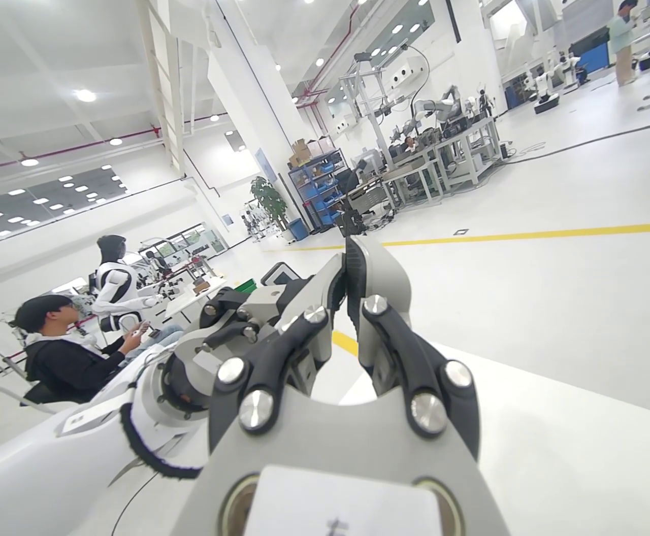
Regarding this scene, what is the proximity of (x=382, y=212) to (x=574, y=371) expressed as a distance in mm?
3671

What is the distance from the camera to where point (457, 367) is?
0.07 m

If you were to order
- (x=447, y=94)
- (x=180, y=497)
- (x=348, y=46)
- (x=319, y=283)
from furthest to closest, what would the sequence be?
(x=348, y=46)
(x=447, y=94)
(x=180, y=497)
(x=319, y=283)

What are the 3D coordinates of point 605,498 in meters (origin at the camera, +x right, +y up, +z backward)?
(0.262, -0.248, -0.220)

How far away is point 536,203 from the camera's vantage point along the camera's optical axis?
2.18 m

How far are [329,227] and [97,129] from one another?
6.60 metres

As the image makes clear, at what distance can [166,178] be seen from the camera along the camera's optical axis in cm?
690.9

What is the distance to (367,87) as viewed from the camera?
4.25m

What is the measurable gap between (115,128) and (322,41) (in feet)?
19.86

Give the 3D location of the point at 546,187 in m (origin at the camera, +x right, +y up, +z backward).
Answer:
(2.116, 0.668, -2.378)

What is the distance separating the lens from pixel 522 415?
0.31 m

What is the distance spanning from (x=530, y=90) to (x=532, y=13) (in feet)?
4.65

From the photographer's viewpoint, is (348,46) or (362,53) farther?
(348,46)

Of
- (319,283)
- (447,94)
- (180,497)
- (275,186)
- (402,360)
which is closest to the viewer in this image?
(402,360)

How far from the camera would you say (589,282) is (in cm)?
120.3

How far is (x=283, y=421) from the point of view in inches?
2.25

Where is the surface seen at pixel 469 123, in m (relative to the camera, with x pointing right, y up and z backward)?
(1.911, 1.953, -3.457)

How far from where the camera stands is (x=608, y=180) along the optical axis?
1.95m

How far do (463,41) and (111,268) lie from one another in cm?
754.5

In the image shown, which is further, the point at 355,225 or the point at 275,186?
the point at 275,186

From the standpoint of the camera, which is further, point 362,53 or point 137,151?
point 137,151

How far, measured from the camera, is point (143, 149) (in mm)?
6745

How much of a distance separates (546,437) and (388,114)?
4.90 metres
